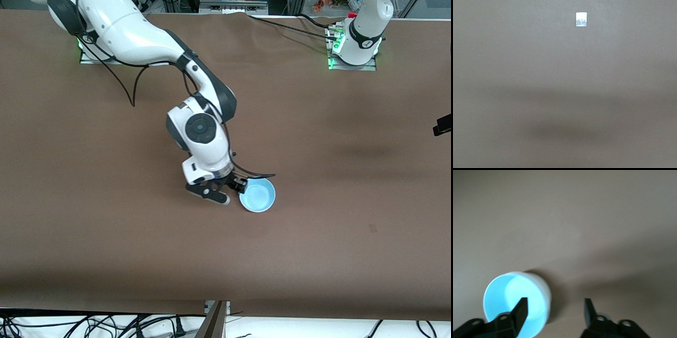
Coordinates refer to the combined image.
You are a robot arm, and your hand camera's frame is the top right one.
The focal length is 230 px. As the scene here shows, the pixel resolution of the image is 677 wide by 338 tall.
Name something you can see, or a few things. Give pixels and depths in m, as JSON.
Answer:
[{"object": "small white tag", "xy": [581, 19], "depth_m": 0.536}]

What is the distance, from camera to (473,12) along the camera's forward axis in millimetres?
543

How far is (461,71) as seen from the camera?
1.850 ft

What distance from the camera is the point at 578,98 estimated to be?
56.6 cm

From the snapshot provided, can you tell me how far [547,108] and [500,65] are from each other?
15.3cm

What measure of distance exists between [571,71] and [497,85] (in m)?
0.18

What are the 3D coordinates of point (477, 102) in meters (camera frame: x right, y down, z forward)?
(-0.217, 0.048, 0.575)

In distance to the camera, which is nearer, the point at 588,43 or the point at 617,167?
the point at 588,43

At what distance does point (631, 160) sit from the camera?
0.59 meters

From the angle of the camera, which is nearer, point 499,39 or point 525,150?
point 499,39

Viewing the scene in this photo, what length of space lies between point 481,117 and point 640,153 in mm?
426

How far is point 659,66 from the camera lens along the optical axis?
21.56 inches

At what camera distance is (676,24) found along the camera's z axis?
0.53 m

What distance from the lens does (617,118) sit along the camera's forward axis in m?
0.57

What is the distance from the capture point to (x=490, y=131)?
1.925ft

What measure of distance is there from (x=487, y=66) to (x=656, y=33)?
40.9 centimetres

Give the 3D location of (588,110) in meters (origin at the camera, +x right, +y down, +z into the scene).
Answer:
(0.059, 0.067, 0.570)

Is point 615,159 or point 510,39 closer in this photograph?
point 510,39
